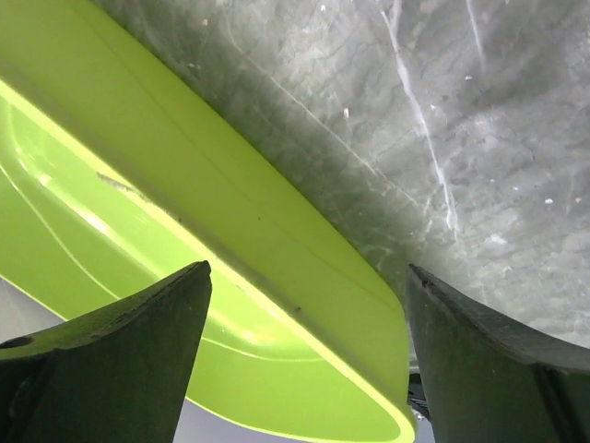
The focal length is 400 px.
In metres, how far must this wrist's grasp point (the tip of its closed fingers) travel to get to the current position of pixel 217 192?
0.058

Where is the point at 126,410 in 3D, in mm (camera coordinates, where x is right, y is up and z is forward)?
(-37, -41, 89)

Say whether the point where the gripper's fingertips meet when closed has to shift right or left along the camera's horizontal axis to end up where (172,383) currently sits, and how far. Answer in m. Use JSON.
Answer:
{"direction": "left", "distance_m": 0.039}

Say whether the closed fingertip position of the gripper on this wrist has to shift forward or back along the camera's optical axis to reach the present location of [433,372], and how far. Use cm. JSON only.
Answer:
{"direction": "back", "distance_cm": 3.9}

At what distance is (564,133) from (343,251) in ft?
0.415

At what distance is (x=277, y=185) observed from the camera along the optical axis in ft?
0.712

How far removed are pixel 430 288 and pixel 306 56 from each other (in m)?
0.115

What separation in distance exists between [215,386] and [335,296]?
0.255 metres

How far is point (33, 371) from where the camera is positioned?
0.202ft

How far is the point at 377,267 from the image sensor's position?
255 mm

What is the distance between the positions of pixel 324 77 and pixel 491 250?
124 millimetres

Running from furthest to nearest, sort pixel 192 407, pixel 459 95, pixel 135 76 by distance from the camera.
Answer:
pixel 192 407 → pixel 135 76 → pixel 459 95

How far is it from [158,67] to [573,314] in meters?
0.256

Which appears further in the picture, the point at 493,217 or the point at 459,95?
the point at 493,217

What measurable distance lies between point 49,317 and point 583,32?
0.439 metres

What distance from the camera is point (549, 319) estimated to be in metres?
0.220

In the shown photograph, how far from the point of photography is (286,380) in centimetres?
36.9

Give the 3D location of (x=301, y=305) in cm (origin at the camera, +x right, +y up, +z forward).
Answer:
(0.3, -3.8, 18.0)

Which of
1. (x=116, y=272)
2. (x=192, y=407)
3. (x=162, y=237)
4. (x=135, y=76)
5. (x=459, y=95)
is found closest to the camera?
(x=459, y=95)

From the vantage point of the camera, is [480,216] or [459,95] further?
[480,216]

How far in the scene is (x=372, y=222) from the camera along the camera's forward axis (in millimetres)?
229

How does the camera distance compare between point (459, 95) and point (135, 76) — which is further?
point (135, 76)

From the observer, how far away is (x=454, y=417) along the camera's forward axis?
0.301 feet

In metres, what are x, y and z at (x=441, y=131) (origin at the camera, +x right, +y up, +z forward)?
(0.064, 0.039, 0.170)

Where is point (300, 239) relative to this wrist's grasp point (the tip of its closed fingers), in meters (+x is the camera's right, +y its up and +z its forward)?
(-0.001, 0.009, 0.058)

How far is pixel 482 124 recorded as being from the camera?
15.9 cm

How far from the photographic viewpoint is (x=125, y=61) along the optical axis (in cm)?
18.6
